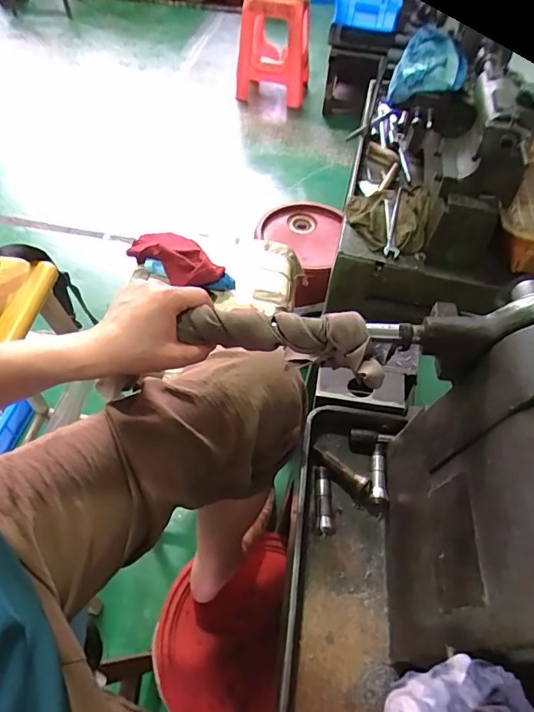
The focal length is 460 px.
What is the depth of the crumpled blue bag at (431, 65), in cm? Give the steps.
Edge pixels: (393, 72), (467, 71)
True span: about 11.3 cm
Span in the image = sqrt((467 - 393)^2 + (72 - 71)^2) = 74 px
Depth = focal length * true span / span in the image = 460 * 11.3 / 74 = 70.2 cm
